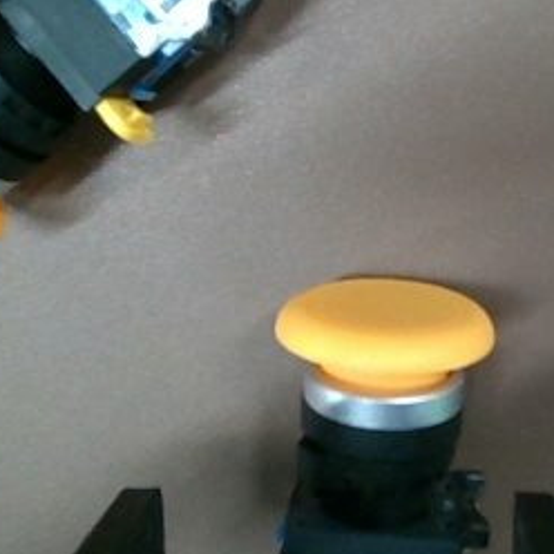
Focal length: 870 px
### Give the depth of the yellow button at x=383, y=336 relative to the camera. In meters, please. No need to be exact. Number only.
0.14

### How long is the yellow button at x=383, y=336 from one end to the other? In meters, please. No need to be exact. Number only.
0.04

